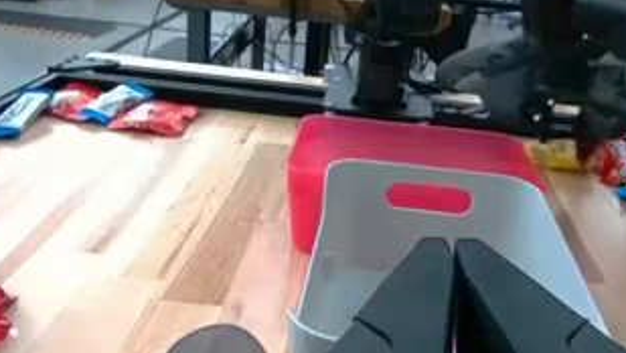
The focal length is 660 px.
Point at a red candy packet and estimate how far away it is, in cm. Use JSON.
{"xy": [161, 118], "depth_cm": 67.8}
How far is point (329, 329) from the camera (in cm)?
38.8
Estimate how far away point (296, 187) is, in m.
0.46
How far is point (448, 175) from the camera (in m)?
0.44
